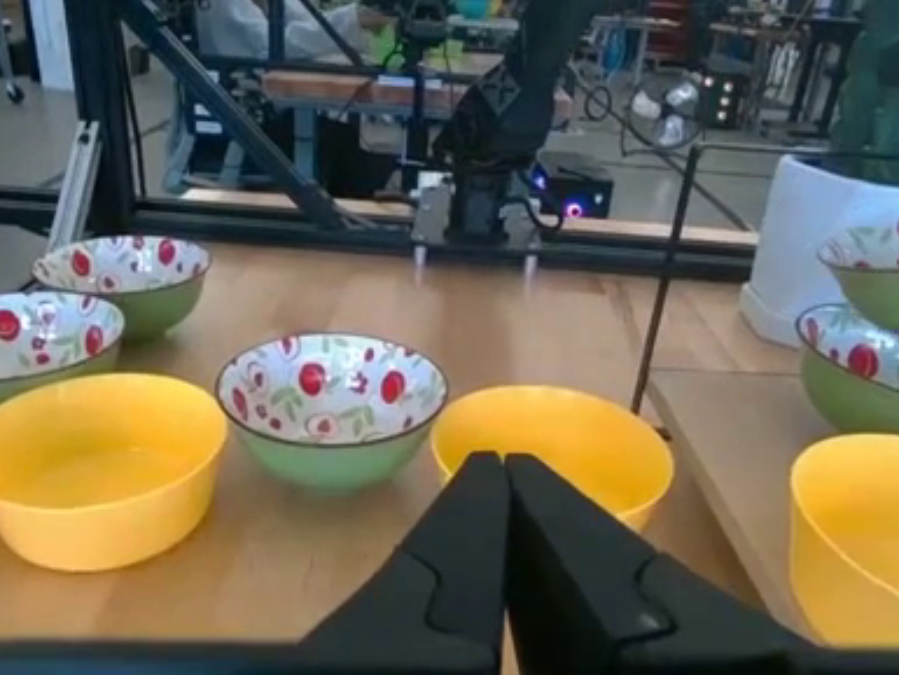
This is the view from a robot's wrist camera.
Query: Suppose the lens faces north horizontally: is the yellow bowl at (89, 458) more to the east or west of the image centre?
Result: West
Query: Is the claim 'the yellow bowl at (89, 458) is not on the left side of the photo' correct?
Result: No
